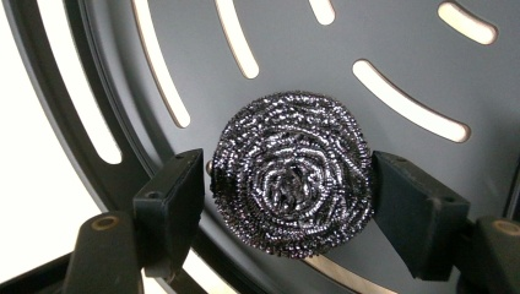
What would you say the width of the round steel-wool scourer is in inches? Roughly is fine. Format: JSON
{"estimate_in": 2}

